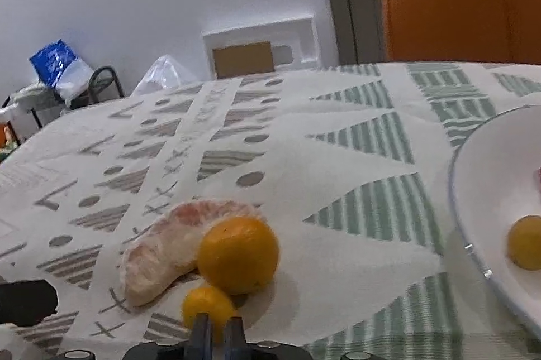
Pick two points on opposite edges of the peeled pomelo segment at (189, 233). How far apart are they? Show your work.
Actual size ≈ 7.9 cm
Endpoints: (121, 287), (232, 200)
Size in pixels = √((232 - 121)² + (287 - 200)²) = 141 px
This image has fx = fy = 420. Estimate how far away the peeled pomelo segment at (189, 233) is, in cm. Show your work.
Distance = focal length · actual size / size in pixels = 420 · 7.9 / 141 = 23.5 cm
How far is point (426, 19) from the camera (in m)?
0.493
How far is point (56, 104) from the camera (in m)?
1.845
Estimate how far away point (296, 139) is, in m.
0.289
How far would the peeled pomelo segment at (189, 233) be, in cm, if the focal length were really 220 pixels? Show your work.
Distance = focal length · actual size / size in pixels = 220 · 7.9 / 141 = 12.3 cm
